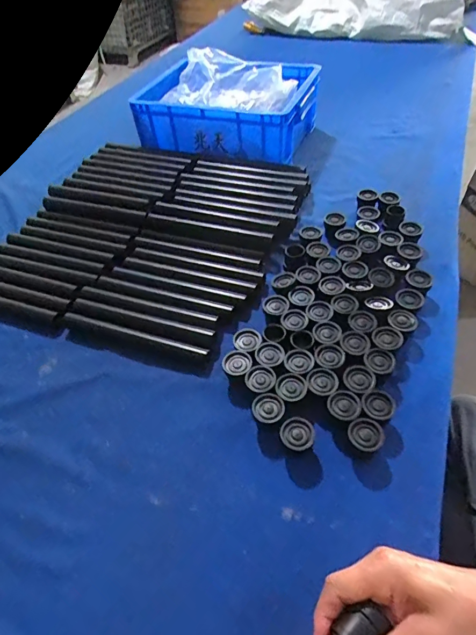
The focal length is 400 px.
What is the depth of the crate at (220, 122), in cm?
84.8
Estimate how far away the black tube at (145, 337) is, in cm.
54.8
